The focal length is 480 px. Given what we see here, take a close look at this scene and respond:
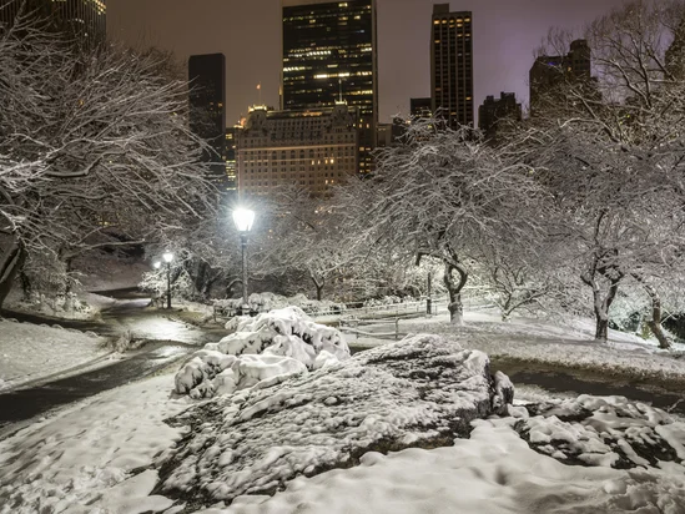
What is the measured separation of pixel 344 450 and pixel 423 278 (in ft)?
85.4

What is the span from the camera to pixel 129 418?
22.8 feet

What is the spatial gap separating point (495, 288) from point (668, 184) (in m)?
9.04

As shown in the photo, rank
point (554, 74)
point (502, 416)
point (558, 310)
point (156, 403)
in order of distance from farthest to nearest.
point (554, 74), point (558, 310), point (156, 403), point (502, 416)

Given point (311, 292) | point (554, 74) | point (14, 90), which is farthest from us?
point (311, 292)

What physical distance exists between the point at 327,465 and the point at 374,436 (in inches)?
24.9

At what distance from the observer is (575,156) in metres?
15.8

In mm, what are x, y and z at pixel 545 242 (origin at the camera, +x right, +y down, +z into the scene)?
(6782, -479, 15918)

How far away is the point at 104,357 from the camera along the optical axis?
13520 millimetres

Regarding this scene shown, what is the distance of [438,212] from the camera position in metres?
16.4

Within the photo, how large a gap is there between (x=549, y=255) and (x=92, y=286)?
53.0m

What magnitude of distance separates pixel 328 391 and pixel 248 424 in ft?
3.59

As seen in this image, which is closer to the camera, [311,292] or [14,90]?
[14,90]

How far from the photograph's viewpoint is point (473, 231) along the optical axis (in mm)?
16409

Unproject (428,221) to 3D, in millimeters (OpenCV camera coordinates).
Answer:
(3068, -1268, 16997)

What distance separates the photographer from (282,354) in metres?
8.71

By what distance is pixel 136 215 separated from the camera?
16503mm

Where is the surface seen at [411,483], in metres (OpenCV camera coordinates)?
(0.57, 1.87, 3.93)

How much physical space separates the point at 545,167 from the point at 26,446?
1567 cm

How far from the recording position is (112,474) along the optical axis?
205 inches

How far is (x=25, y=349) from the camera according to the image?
13.0 meters

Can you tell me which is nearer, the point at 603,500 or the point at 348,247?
the point at 603,500

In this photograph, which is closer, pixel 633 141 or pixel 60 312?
pixel 633 141
